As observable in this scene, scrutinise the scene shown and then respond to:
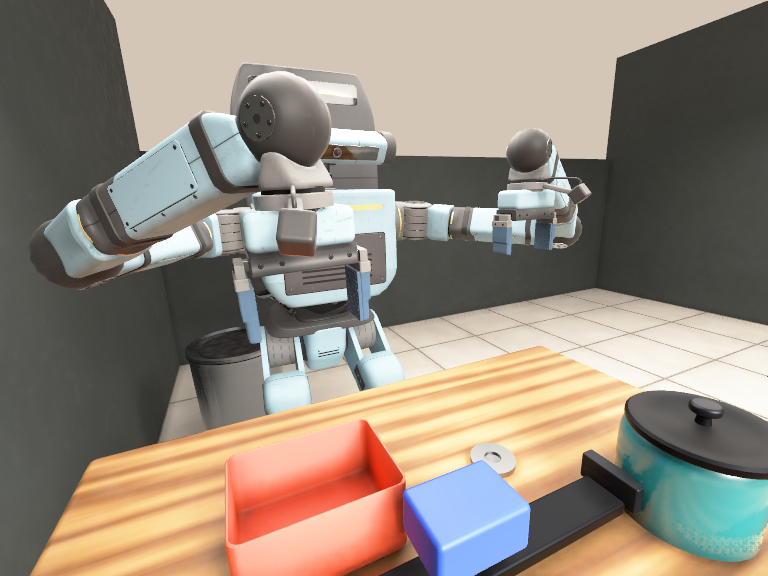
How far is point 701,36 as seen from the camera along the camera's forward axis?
10.883ft

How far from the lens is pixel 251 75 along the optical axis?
975 mm

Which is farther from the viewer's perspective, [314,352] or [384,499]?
[314,352]

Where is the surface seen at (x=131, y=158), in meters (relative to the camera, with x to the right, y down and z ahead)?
(-1.556, -0.798, 2.171)

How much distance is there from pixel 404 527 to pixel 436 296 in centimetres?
333.0

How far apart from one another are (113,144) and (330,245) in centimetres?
215.6

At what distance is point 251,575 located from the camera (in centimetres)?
31.9

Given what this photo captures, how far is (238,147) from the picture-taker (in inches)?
11.23

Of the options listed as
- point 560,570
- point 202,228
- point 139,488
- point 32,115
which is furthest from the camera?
point 32,115

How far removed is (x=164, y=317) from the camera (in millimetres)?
2476

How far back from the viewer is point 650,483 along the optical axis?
390mm

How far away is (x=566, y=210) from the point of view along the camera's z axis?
2.578ft

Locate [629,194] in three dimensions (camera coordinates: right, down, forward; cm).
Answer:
(284.9, -108.5, 408.6)

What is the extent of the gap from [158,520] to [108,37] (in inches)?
105.94

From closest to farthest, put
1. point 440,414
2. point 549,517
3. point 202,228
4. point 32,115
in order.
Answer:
point 549,517 < point 440,414 < point 202,228 < point 32,115

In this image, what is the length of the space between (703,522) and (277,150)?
0.546m

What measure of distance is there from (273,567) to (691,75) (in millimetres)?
4955

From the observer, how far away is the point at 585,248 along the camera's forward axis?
438.9 cm

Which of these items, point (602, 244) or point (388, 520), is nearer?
point (388, 520)

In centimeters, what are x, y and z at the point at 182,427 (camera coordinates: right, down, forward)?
(-114.6, 79.3, 200.3)

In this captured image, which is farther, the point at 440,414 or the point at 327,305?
the point at 327,305

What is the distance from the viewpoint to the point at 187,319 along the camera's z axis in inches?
107.69

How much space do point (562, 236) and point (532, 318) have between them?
288.4cm
